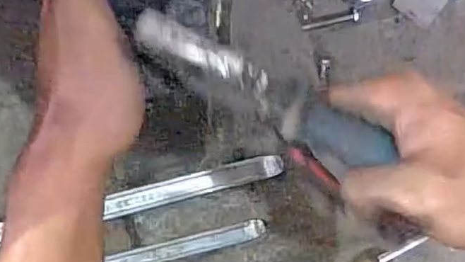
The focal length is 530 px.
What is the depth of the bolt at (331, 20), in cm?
52.1
